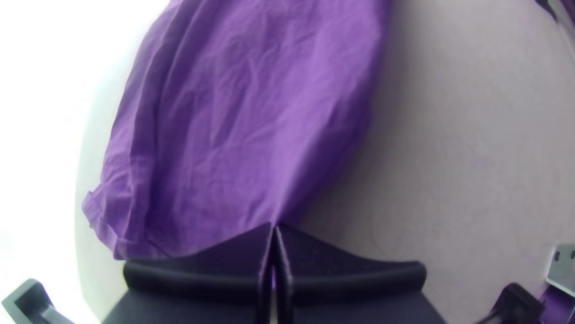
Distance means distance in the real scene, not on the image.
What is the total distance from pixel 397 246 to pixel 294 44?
0.15 metres

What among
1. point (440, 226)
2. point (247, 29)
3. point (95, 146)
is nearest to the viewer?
point (440, 226)

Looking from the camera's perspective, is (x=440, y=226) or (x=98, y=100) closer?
(x=440, y=226)

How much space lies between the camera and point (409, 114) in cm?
11.6

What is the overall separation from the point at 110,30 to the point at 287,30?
0.53 m

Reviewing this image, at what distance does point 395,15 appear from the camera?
4.91 inches

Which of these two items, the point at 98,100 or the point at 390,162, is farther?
the point at 98,100

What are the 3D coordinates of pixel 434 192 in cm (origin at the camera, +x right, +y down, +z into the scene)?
(8.3, 1.6, 10.5)

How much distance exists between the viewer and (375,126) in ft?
0.40

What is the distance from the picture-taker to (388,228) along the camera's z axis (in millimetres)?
111

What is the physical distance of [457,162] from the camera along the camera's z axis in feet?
0.33

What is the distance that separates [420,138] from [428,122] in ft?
0.04

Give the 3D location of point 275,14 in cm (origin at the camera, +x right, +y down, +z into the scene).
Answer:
(-0.7, -11.7, 14.8)

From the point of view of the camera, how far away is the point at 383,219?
0.11 m

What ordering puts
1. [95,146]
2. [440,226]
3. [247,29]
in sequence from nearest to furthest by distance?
[440,226]
[247,29]
[95,146]

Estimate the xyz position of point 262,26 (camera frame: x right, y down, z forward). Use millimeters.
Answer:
(-18, -107, 151)

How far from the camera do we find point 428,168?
0.354 ft

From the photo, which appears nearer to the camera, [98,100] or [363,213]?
[363,213]

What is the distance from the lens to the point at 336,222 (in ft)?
0.40

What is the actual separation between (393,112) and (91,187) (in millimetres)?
385

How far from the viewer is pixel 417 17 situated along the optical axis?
0.12m

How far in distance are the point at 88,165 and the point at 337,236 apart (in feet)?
1.24

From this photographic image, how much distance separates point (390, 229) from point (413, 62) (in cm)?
10.5
